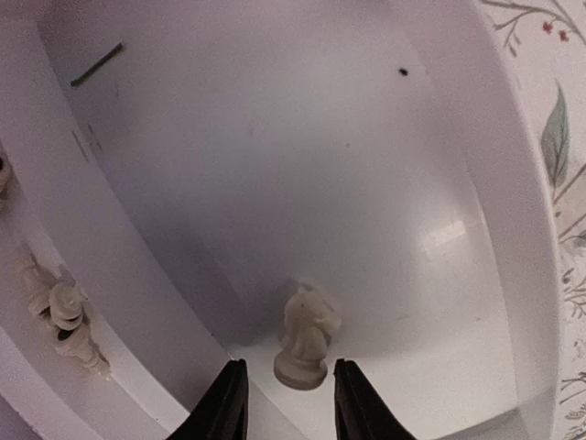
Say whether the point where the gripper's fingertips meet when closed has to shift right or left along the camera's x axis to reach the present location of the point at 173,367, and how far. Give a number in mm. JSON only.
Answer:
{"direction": "left", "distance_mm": 37}

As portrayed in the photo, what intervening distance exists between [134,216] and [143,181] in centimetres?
1.3

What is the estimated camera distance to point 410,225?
0.083 metres

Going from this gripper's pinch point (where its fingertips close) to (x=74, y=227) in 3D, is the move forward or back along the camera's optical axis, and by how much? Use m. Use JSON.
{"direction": "back", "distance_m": 0.017}

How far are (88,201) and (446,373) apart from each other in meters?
0.140

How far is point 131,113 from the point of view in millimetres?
83

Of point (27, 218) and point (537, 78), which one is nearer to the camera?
point (537, 78)

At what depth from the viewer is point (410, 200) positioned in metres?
0.080

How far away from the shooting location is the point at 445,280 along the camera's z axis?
0.087m

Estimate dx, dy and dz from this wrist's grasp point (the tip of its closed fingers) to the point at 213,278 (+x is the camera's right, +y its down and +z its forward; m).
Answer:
(-0.025, -0.032, 0.004)

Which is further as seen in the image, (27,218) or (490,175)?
(27,218)

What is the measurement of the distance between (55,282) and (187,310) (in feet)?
0.235

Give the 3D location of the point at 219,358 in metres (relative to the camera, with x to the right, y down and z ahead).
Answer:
(-0.026, 0.052, 0.104)

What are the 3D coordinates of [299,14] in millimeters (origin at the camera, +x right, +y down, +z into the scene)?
(2, -51, 68)

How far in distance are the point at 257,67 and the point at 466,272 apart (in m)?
0.085

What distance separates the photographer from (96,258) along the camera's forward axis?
0.264ft

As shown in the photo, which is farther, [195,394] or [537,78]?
[195,394]

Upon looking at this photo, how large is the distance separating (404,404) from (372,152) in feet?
0.336

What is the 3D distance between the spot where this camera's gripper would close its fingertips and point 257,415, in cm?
3.3

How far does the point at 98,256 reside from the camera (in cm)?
8.1

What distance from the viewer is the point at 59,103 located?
0.082 meters

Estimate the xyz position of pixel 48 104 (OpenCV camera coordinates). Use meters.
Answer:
(-0.081, -0.037, 0.078)

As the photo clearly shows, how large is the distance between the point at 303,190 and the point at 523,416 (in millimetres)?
163

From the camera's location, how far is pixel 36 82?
0.076m

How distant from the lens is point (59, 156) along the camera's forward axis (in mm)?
78
